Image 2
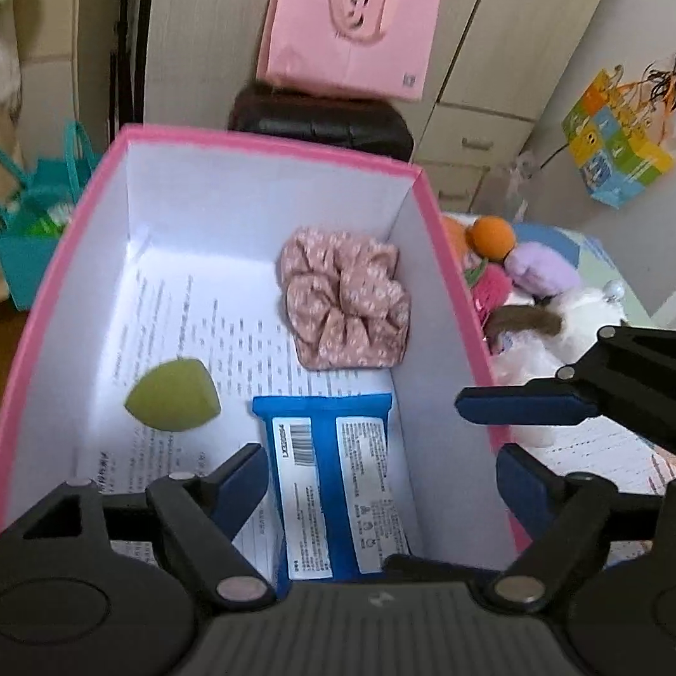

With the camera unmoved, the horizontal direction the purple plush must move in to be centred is left.
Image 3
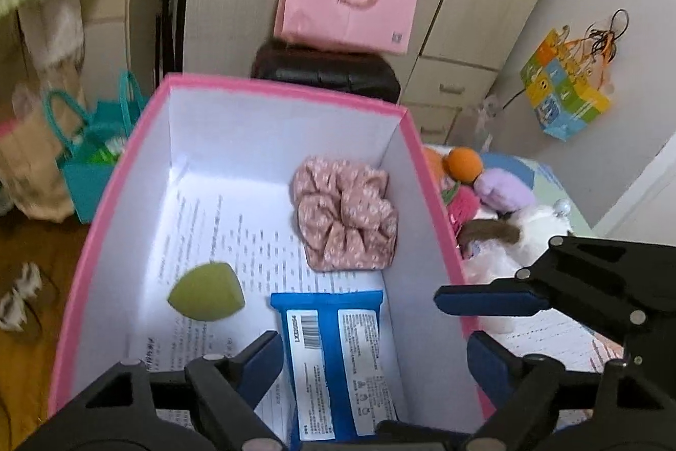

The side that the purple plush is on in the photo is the right.
